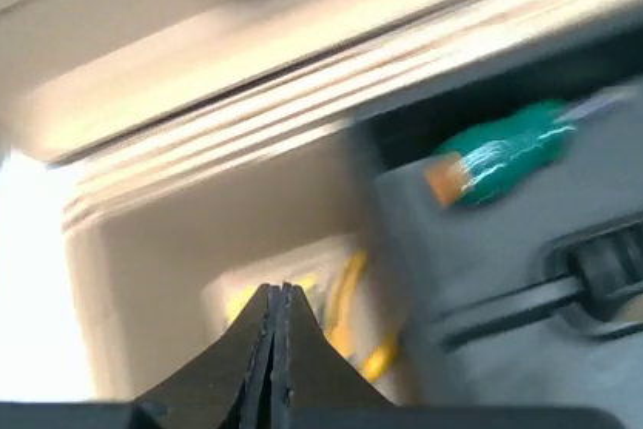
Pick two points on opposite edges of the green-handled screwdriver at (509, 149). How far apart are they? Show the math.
Actual span ≈ 11.1 cm
Endpoints: (431, 189), (631, 89)
Apparent span = √((631 - 431)² + (189 - 89)²) = 224 px
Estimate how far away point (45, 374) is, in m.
0.479
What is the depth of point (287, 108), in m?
0.292
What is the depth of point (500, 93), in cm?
27.6
